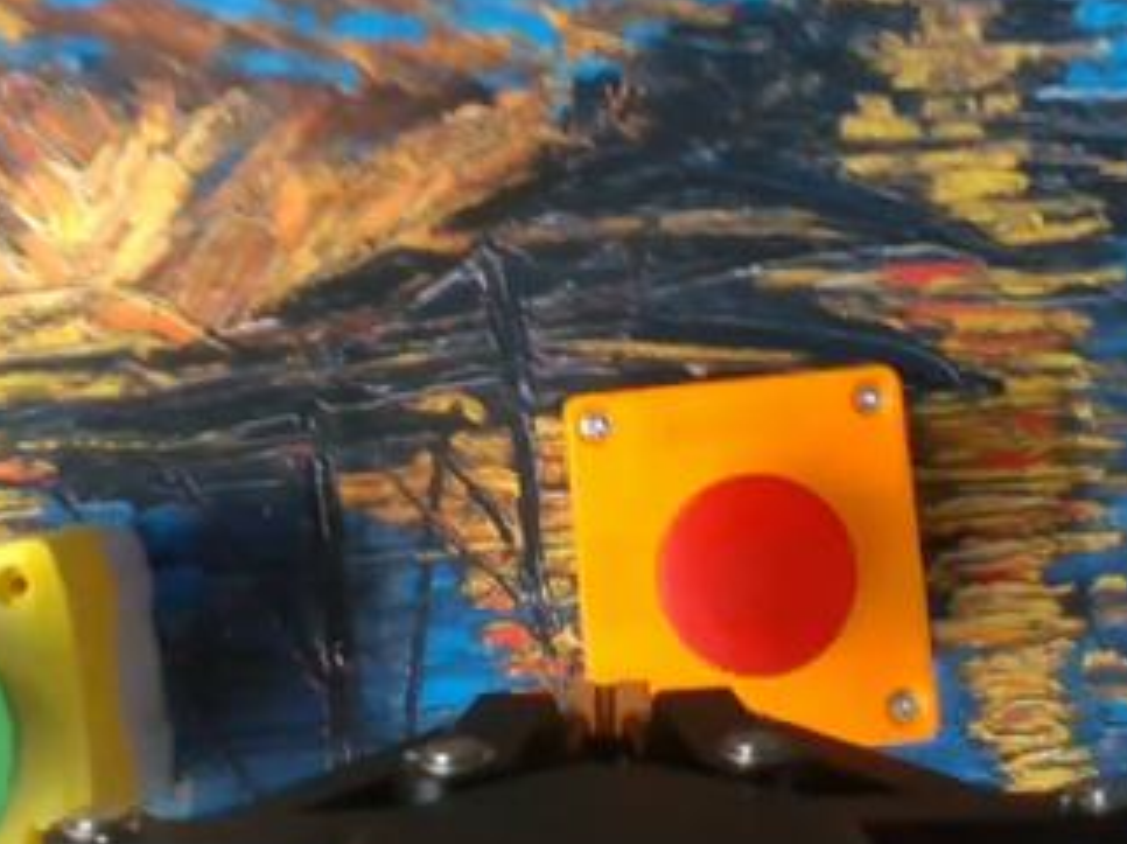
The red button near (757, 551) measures 1.5 in across.
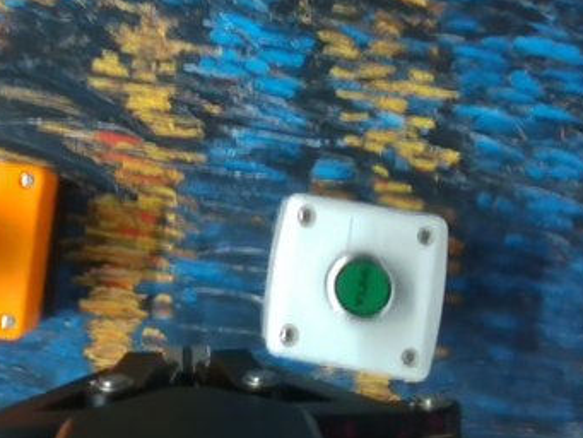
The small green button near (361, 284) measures 0.9 in across.
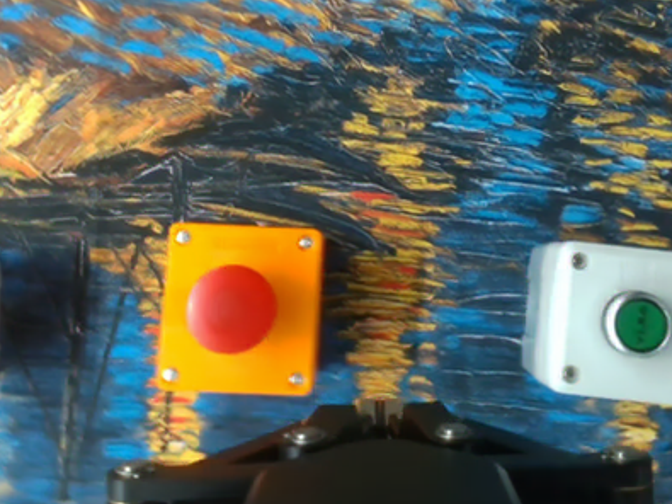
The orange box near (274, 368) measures 2.9 in across.
